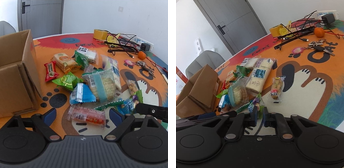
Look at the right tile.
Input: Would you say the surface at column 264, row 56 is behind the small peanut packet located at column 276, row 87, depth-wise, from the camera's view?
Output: Yes
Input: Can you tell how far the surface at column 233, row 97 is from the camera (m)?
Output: 0.214 metres
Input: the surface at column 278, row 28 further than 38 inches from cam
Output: No
